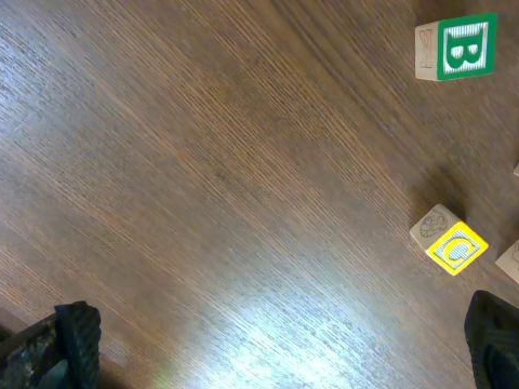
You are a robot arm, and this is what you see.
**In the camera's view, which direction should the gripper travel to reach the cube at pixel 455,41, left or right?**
right

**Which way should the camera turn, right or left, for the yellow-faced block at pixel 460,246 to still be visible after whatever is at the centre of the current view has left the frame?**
right

